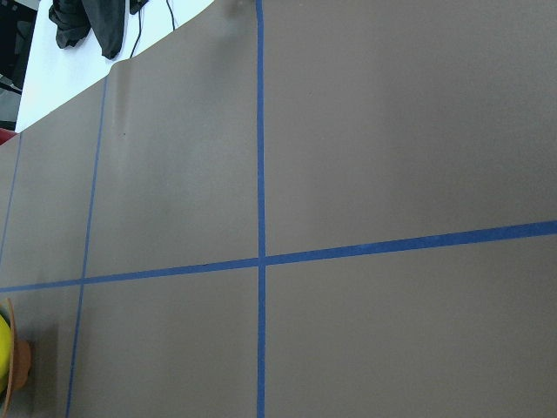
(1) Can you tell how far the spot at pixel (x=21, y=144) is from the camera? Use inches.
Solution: approx. 39.5 in
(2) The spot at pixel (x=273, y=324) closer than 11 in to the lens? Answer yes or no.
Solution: no
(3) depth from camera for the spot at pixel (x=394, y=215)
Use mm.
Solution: approx. 367 mm
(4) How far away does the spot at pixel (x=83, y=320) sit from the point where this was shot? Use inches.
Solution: approx. 26.0 in
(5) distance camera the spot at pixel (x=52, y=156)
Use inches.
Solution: approx. 34.3 in
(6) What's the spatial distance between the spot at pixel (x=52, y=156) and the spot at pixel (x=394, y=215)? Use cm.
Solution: approx. 79.2 cm
